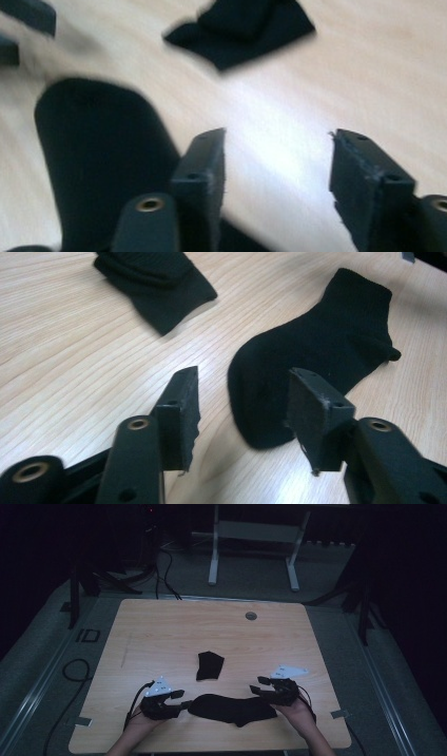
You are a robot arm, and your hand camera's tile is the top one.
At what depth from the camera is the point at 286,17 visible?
247 mm

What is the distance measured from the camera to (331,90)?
21.2 cm

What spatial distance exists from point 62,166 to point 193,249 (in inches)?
6.45

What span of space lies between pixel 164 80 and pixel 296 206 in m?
0.143

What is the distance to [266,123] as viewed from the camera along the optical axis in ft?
0.671

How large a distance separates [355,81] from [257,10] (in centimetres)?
9.4

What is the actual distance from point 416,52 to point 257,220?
0.575 ft

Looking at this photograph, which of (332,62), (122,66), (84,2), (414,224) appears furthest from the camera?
(84,2)

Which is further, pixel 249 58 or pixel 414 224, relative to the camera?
pixel 249 58

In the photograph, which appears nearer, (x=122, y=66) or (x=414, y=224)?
(x=414, y=224)

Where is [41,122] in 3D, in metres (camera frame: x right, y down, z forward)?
(-0.134, -0.002, 0.237)

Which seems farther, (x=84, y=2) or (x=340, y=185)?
(x=84, y=2)

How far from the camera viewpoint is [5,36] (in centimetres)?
20.6

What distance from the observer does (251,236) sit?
0.526 ft

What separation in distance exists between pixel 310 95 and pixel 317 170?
0.195 feet

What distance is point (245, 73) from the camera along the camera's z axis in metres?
0.236

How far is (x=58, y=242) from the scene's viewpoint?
0.179 metres

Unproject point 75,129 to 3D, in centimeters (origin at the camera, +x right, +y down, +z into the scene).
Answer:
(-10.4, 0.3, 22.3)

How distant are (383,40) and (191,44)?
6.05 inches

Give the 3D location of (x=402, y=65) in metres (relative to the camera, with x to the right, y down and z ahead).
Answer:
(0.132, -0.045, 0.215)

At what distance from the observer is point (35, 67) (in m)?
0.285

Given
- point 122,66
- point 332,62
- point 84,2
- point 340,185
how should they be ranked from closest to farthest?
point 340,185
point 332,62
point 122,66
point 84,2

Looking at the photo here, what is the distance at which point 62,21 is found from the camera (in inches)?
12.81
